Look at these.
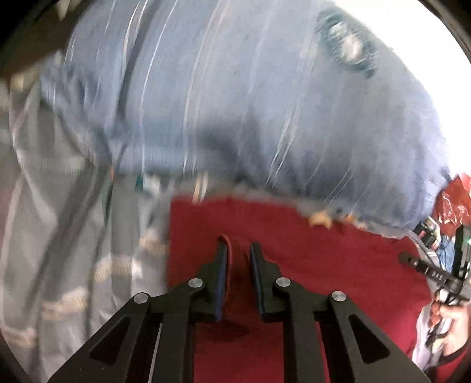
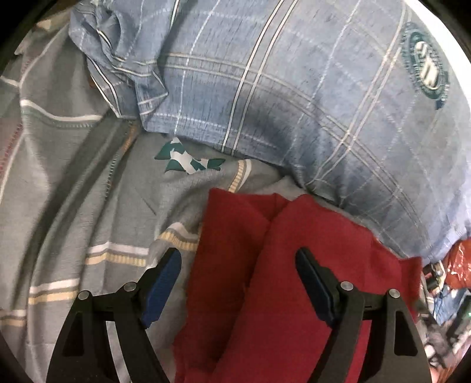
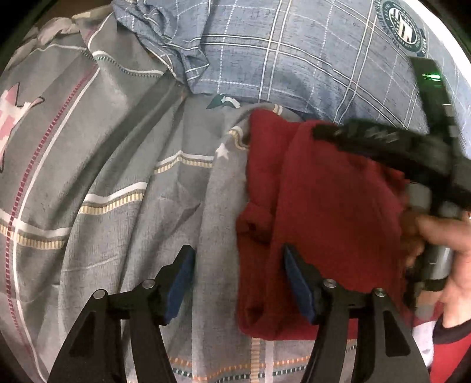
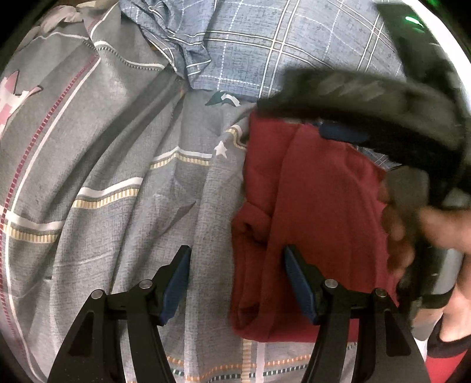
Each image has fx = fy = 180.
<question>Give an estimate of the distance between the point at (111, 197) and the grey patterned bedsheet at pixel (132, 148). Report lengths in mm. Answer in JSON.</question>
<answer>{"estimate_mm": 58}</answer>
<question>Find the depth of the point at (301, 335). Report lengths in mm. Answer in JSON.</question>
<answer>{"estimate_mm": 85}</answer>
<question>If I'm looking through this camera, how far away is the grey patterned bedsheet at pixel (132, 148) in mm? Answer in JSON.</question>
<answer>{"estimate_mm": 158}</answer>
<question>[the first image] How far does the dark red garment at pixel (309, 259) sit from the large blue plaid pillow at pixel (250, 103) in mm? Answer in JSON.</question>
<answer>{"estimate_mm": 214}</answer>
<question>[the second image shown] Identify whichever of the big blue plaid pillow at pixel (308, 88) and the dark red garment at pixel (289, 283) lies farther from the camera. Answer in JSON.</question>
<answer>{"estimate": "big blue plaid pillow"}</answer>
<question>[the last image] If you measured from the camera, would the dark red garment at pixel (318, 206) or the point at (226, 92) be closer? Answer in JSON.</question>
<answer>{"estimate": "dark red garment at pixel (318, 206)"}</answer>
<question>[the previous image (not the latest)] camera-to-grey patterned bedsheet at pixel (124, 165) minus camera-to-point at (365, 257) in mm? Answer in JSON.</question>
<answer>{"estimate_mm": 38}</answer>
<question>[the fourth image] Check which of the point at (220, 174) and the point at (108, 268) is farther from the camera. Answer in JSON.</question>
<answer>{"estimate": "point at (220, 174)"}</answer>
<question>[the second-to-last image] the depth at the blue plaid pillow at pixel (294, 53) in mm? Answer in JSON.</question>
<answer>{"estimate_mm": 213}</answer>
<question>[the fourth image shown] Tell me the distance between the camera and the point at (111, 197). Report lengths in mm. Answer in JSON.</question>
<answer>{"estimate_mm": 127}</answer>
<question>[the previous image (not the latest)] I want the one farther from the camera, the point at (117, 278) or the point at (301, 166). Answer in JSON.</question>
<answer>{"estimate": "point at (301, 166)"}</answer>
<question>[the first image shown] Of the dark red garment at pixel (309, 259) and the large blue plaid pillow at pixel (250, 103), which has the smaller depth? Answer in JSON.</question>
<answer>{"estimate": "dark red garment"}</answer>
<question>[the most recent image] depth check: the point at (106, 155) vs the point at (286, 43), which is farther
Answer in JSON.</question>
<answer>{"estimate": "point at (286, 43)"}</answer>
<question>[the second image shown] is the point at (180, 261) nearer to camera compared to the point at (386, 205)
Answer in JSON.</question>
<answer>{"estimate": true}</answer>
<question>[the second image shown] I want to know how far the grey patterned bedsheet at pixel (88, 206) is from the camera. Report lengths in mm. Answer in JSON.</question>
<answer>{"estimate_mm": 127}</answer>
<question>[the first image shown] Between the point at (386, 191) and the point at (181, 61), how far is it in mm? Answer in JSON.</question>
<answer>{"estimate_mm": 483}</answer>
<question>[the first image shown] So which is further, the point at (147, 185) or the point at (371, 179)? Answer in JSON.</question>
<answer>{"estimate": "point at (371, 179)"}</answer>
